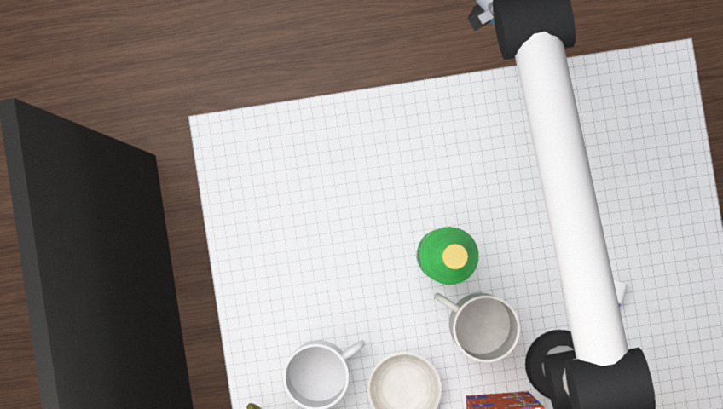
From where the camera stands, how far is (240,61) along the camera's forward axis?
245.2 centimetres

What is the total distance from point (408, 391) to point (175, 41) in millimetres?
966

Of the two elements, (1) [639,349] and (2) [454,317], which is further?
(2) [454,317]

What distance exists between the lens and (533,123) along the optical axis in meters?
1.47

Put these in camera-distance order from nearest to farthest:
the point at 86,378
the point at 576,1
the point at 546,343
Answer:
the point at 86,378 → the point at 546,343 → the point at 576,1

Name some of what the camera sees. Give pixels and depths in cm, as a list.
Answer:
- bowl (404,383): 182.2 cm
- mug (318,373): 182.4 cm

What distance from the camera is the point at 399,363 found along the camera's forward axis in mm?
1819

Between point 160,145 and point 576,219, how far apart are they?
121.0 centimetres

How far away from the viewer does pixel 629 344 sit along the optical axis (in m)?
1.82

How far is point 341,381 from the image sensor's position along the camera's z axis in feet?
5.98

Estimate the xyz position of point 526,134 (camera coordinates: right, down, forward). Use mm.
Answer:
(240, -102, 1835)

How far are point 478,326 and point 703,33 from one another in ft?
3.09

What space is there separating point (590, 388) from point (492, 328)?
0.45m

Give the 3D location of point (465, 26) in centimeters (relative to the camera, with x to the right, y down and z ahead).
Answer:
(20.3, -34.5, 244.8)

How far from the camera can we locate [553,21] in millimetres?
1467

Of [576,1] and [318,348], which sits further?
[576,1]

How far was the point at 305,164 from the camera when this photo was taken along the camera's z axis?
1.84 m

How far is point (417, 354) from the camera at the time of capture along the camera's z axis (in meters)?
1.80
